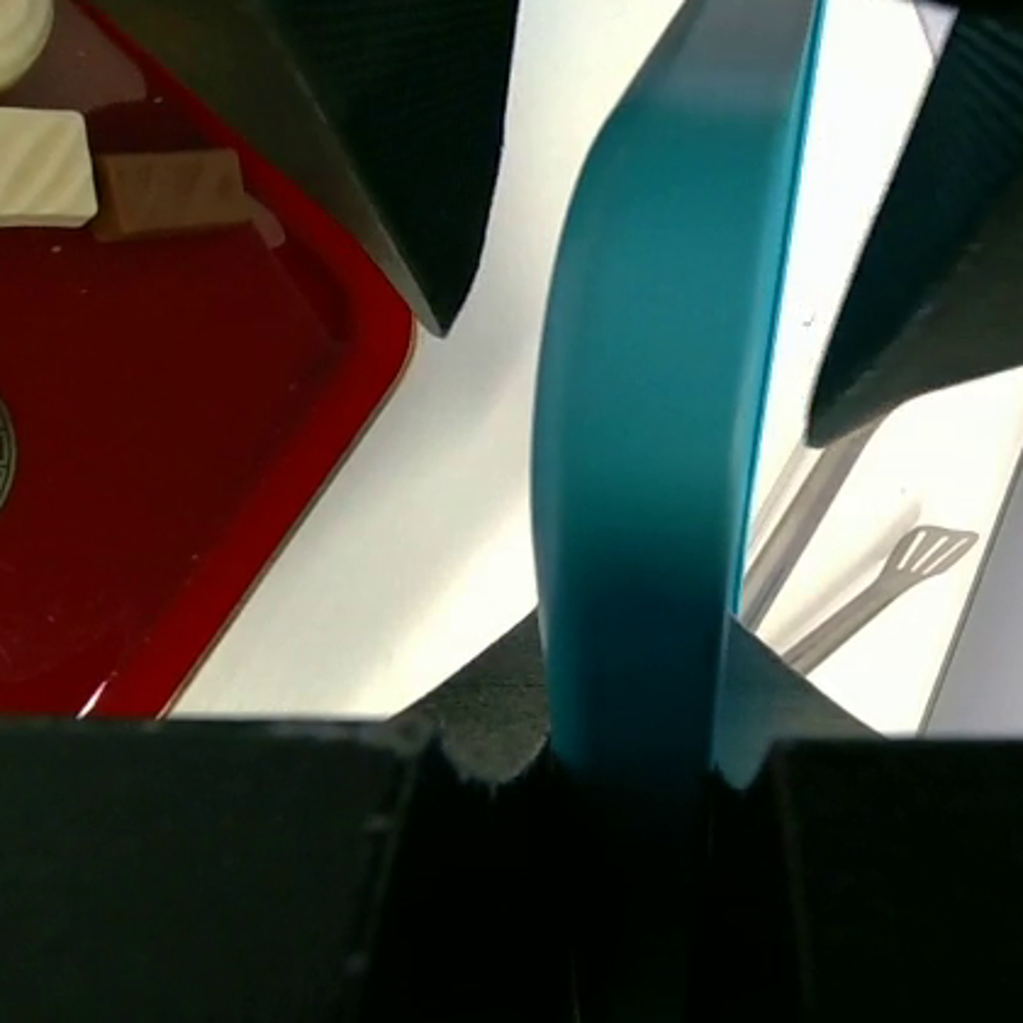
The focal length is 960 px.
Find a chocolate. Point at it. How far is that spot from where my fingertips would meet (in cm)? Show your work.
Where the fingertips would meet: at (631, 552), depth ≈ 14.9 cm
Chocolate: at (176, 193), depth ≈ 23.3 cm
Ahead = object depth - fingertip depth = 23.3 - 14.9 = 8.4 cm
Right of the fingertips ≈ -11.3 cm
Down from the fingertips ≈ -7.8 cm
Distance = sqrt(ahead^2 + right^2 + down^2) = sqrt(8.4^2 + (-11.3)^2 + (-7.8)^2) = 16.1 cm
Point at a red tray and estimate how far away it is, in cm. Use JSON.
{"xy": [113, 420], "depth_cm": 24.1}
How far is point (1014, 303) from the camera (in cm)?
7.4
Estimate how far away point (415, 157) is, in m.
0.095
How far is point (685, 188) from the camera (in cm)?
6.2
